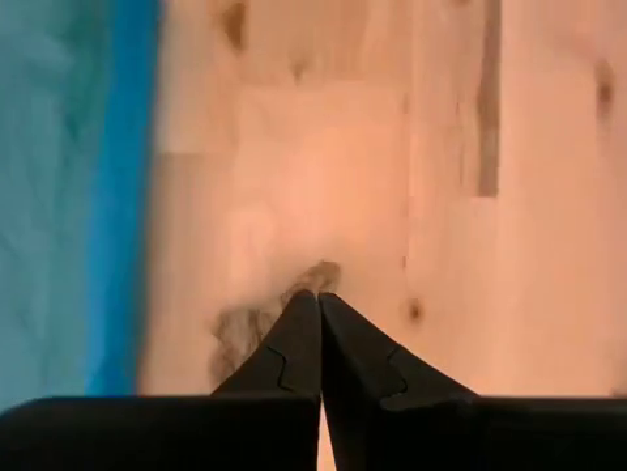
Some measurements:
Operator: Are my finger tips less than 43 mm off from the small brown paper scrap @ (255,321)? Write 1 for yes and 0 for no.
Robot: 0
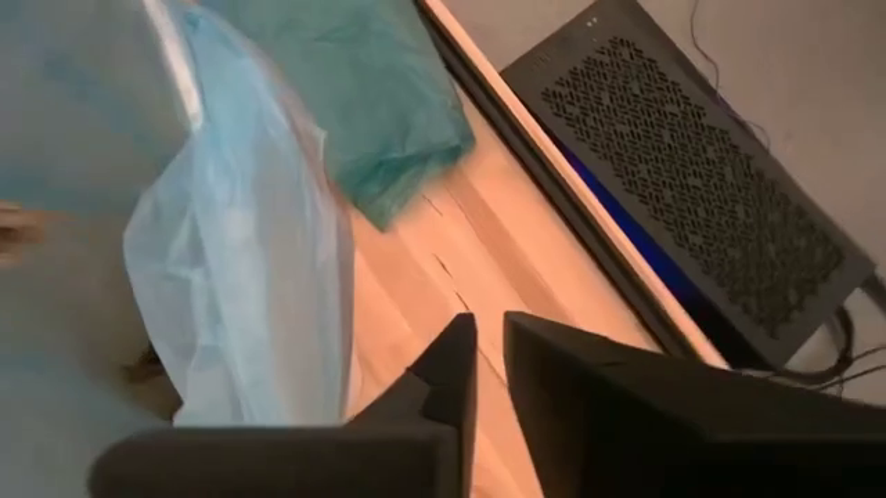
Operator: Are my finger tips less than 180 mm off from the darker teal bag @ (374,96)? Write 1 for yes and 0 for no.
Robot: 0
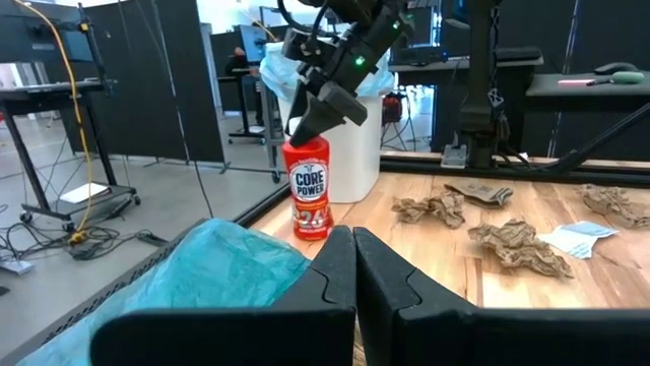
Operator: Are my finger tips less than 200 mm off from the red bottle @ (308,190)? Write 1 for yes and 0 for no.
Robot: 0
